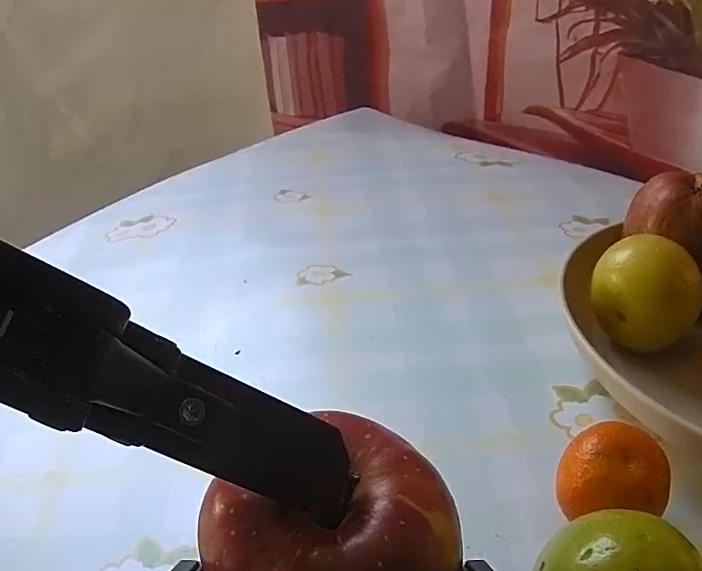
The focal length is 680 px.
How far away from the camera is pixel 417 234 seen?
38.0 centimetres

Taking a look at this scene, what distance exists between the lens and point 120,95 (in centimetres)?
97.0

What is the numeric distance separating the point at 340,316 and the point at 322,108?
1.679 ft

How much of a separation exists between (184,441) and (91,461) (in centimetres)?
14.7

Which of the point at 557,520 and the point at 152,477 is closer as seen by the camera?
the point at 557,520

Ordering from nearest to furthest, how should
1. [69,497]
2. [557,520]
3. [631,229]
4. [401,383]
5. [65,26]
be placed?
[557,520]
[69,497]
[401,383]
[631,229]
[65,26]

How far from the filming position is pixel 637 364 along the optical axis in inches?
9.95

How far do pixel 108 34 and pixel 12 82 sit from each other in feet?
0.524

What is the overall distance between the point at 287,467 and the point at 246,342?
0.182 m

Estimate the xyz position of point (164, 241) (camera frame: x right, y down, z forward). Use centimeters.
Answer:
(-11.1, -2.8, 40.0)

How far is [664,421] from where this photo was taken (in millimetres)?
199

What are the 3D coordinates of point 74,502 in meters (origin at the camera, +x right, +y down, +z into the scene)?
(-0.099, 0.074, 0.219)

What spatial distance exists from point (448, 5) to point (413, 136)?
0.563 feet

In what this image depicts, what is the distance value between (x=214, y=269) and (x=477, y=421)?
0.178m

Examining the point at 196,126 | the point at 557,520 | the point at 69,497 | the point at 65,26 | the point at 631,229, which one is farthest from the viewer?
the point at 196,126

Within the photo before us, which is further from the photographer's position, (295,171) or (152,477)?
(295,171)

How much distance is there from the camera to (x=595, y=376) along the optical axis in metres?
0.235

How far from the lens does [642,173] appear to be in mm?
551

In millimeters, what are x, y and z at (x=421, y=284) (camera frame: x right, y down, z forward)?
(34, -1, 331)

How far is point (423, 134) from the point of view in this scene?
21.62 inches

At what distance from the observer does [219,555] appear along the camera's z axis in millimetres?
117

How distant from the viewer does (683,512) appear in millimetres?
192

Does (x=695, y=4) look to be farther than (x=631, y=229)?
Yes
